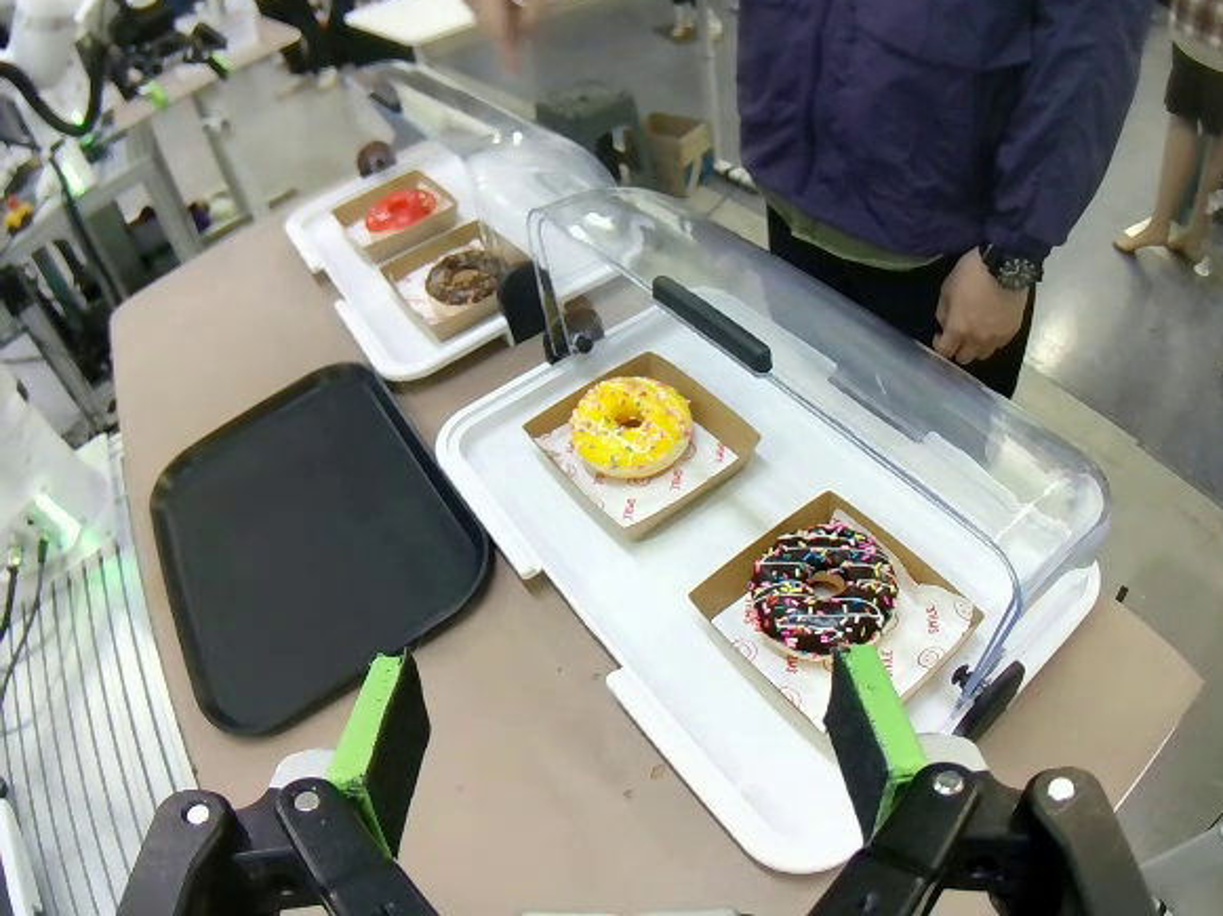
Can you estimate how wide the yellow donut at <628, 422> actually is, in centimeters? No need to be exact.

roughly 9 cm

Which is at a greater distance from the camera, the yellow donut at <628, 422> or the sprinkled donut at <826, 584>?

the yellow donut

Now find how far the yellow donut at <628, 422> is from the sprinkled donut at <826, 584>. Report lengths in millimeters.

roughly 209 mm

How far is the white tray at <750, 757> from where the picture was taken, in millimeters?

roughly 421 mm

